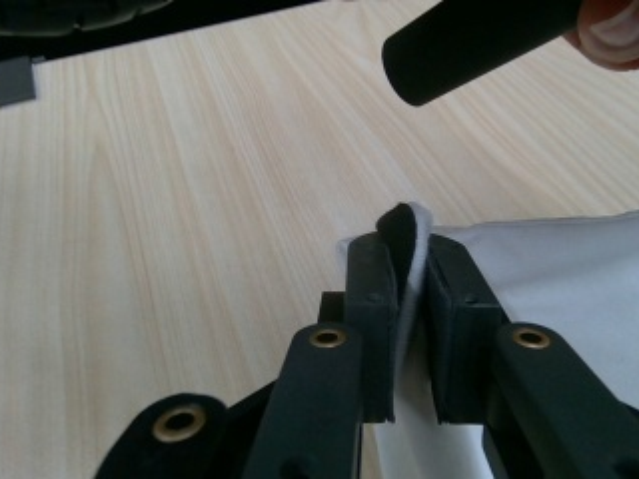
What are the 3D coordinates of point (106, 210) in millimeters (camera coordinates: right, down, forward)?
(-101, -14, 217)

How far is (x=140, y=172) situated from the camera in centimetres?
23.0

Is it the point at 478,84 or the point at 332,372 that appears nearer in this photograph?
the point at 332,372

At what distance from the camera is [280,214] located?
209 mm

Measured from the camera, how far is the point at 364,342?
0.250 feet

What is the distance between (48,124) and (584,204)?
0.947ft

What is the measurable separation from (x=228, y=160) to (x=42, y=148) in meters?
0.101

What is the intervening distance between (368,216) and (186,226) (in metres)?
0.085

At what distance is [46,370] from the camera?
17.4 centimetres

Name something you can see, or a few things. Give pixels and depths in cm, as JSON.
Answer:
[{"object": "black handle", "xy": [478, 40], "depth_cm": 10.7}]

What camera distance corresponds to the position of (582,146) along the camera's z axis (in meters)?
0.223

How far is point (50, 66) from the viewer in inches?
11.27

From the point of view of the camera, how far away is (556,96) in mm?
248

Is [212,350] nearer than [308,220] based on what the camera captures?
Yes

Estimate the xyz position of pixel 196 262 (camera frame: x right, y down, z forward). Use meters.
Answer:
(-0.053, 0.010, 0.197)

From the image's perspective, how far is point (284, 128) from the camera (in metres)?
0.243

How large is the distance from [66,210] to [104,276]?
1.85 inches

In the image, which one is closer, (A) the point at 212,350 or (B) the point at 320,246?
(A) the point at 212,350
